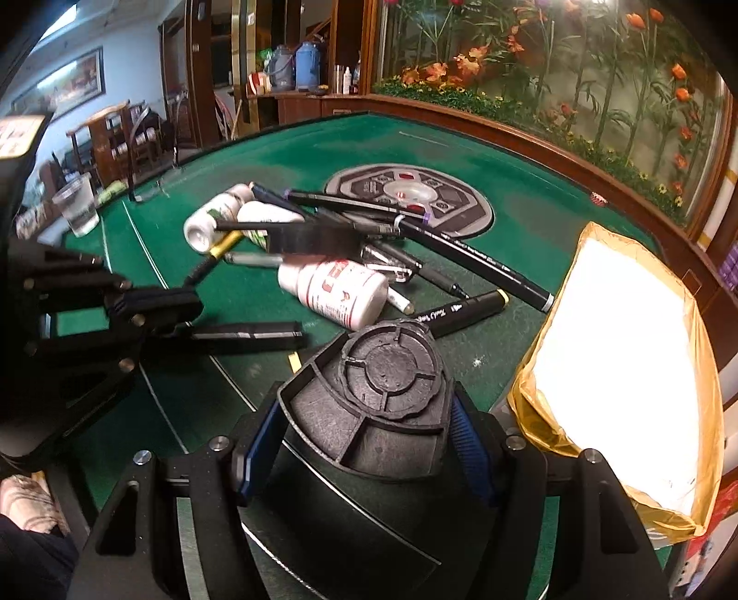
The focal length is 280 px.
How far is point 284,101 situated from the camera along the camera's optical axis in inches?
54.80

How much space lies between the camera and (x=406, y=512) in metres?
0.103

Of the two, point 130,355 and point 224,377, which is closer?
point 130,355

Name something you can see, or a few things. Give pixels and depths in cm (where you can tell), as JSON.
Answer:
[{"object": "round grey control panel", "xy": [411, 196], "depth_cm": 29.4}, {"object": "red label", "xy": [342, 291], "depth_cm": 14.5}, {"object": "gold-edged box", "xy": [627, 369]}, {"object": "green felt table", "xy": [258, 148], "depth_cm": 42.4}, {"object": "long black pen", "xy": [480, 263], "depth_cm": 20.5}, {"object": "black marker", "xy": [249, 333], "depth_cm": 14.9}]

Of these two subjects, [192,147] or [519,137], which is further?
[192,147]

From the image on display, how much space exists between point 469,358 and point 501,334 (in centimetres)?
3.4

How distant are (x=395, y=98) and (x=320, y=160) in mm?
1217

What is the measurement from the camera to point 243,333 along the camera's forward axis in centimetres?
14.9

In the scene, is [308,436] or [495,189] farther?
[495,189]

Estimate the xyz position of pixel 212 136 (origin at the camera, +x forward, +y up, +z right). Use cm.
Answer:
(281.1, 229.3, -204.7)

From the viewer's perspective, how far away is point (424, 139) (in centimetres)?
49.5

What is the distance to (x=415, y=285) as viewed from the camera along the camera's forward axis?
200mm

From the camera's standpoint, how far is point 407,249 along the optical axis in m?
0.229

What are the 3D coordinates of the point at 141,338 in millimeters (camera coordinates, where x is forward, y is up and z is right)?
(105, -13, -110)

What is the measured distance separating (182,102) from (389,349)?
14.488 feet

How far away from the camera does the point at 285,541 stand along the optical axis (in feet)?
0.296

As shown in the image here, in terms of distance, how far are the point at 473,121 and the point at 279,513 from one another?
140.5 centimetres

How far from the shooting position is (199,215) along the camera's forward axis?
194 millimetres
